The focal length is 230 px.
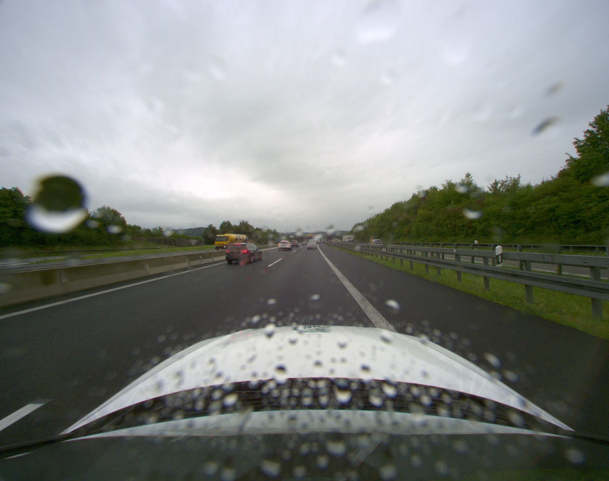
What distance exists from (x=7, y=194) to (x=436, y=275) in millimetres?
62315

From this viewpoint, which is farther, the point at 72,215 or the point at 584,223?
the point at 72,215

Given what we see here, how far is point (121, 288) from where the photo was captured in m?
7.75

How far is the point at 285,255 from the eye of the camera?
25.3 metres

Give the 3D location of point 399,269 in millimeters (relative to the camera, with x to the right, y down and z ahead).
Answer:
(4631, 1539, 11696)

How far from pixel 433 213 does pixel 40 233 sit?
239 feet

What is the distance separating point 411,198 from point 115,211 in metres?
85.8

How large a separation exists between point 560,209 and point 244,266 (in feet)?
89.9

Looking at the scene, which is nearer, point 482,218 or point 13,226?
point 482,218

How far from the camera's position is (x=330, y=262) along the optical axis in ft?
52.7

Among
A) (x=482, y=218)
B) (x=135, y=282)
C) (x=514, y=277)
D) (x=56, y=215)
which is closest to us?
(x=514, y=277)

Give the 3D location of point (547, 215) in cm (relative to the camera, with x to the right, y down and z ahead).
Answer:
(2273, -228, 2172)

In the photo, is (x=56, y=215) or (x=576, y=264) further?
(x=56, y=215)

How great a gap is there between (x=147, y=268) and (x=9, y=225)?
4669 cm

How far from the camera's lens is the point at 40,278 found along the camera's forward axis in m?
6.40

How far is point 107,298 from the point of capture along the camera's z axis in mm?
6354

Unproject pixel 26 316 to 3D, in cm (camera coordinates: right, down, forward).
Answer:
(-594, 162, 480)

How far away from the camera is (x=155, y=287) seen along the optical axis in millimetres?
7906

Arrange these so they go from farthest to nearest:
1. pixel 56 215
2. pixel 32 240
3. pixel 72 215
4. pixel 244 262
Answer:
pixel 72 215
pixel 56 215
pixel 32 240
pixel 244 262

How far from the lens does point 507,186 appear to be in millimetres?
30508

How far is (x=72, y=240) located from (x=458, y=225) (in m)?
73.9

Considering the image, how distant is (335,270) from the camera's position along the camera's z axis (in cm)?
1147

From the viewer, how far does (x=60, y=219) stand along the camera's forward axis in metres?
47.5
